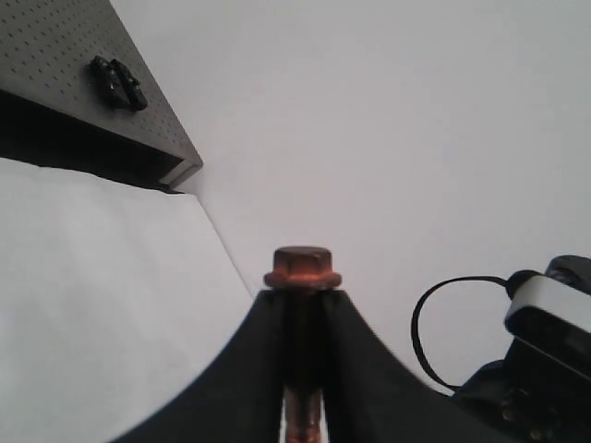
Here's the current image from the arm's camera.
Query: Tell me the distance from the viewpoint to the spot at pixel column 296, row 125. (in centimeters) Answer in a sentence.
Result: The spot at pixel column 296, row 125 has a depth from the camera of 83.6cm.
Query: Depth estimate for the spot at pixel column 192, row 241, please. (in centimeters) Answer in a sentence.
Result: The estimated depth of the spot at pixel column 192, row 241 from the camera is 78.3cm.
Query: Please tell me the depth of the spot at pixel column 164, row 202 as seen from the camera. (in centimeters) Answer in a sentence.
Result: Relative to the camera, the spot at pixel column 164, row 202 sits at a depth of 78.4cm.
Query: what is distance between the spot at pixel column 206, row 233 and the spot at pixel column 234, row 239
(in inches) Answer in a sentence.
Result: A straight line from the spot at pixel column 206, row 233 to the spot at pixel column 234, row 239 would be 2.1in long.
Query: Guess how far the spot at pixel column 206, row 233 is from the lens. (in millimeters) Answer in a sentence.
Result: The z-distance from the camera to the spot at pixel column 206, row 233 is 846mm.
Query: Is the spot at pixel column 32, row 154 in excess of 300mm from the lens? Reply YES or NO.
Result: YES
